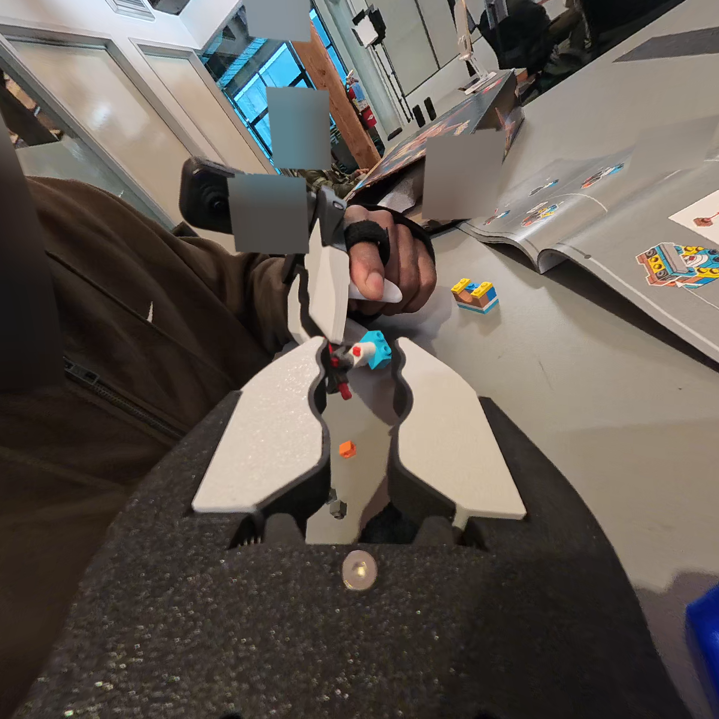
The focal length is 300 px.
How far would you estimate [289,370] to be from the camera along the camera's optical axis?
10.4 cm

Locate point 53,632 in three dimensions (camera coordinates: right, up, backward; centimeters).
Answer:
(-18.4, -16.4, -18.1)

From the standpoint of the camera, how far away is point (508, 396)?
0.607ft

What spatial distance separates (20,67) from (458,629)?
3.137m

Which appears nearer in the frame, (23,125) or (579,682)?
(579,682)

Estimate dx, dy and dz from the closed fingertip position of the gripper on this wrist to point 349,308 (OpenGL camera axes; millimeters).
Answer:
(-8, 33, -103)

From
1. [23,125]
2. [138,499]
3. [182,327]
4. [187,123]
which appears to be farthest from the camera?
[187,123]

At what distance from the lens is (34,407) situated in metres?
0.218

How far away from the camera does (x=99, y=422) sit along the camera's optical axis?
0.246 meters

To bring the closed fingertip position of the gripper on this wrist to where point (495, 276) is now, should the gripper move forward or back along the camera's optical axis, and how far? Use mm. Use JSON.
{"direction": "forward", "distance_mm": 129}

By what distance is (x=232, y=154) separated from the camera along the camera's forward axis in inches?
127.29

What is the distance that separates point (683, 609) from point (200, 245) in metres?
0.503

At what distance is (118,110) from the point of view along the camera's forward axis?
2.299 m

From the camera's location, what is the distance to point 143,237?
33.6cm

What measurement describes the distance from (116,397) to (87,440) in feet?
0.127

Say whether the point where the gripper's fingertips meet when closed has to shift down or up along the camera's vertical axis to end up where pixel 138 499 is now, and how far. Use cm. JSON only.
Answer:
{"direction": "down", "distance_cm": 3.8}

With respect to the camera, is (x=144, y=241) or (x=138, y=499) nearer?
(x=138, y=499)

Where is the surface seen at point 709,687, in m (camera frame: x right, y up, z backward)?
(0.100, -0.093, -0.086)

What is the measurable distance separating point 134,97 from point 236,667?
3.730 meters

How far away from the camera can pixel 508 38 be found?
2.906 m

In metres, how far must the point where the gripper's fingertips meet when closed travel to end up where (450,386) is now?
0.058

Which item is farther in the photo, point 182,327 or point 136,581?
point 182,327

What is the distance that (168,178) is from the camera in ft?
8.175

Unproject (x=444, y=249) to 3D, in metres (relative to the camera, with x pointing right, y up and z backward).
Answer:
(0.103, 0.133, -0.365)

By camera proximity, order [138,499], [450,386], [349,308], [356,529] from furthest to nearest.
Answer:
[349,308] > [356,529] > [450,386] > [138,499]

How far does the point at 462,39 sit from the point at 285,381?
7.791ft

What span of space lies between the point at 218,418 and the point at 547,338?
20.0 cm
